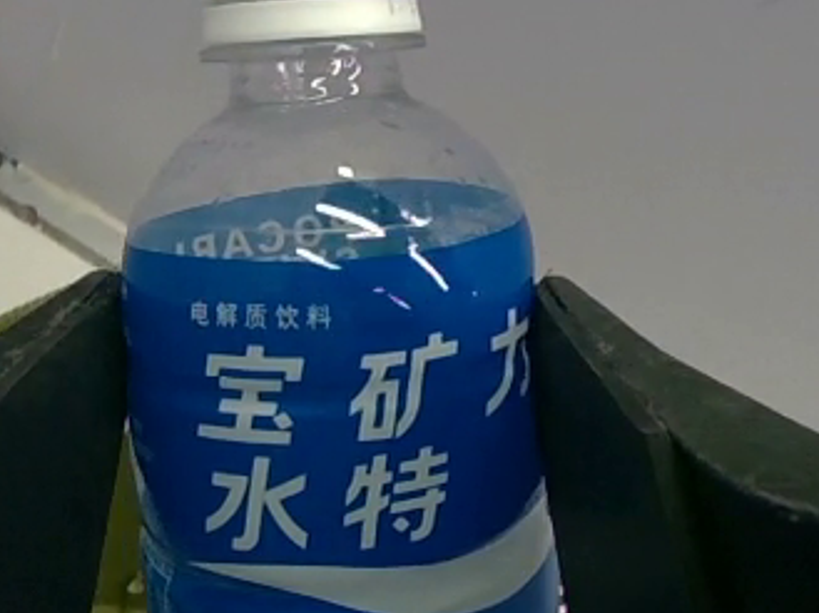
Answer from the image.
How far from the tips of my gripper is the blue-labelled bottle at (352, 576)? Use cm. Digits only.
Answer:
4.5
